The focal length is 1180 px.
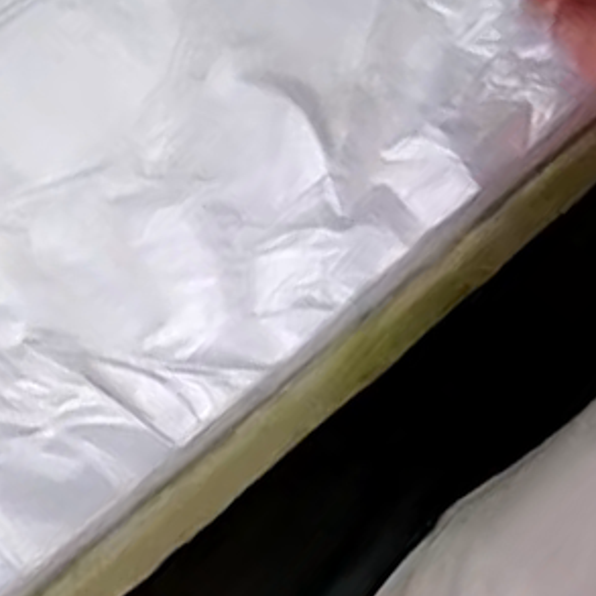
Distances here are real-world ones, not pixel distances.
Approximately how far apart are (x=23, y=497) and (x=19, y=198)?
0.10 m

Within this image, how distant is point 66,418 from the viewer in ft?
1.21

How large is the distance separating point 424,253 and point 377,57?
0.233 ft

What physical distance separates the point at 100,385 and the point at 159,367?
0.062 ft

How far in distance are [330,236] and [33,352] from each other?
3.94 inches

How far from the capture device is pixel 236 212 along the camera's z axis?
0.39 metres

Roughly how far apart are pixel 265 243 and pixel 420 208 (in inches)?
2.01

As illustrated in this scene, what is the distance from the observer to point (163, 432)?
369 millimetres

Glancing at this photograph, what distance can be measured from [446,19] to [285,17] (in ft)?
0.18

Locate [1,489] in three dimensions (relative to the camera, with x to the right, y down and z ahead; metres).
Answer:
(-0.089, 0.056, 0.363)

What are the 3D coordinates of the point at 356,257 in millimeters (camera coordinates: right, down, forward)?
(19, -13, 377)

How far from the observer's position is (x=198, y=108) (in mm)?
394

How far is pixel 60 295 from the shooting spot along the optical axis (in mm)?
380

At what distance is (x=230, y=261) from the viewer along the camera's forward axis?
0.38 meters

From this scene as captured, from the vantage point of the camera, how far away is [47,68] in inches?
15.71

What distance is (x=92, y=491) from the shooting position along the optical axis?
0.36 m

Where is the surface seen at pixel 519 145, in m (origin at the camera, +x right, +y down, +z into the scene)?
(0.073, -0.050, 0.383)

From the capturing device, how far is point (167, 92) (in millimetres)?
395
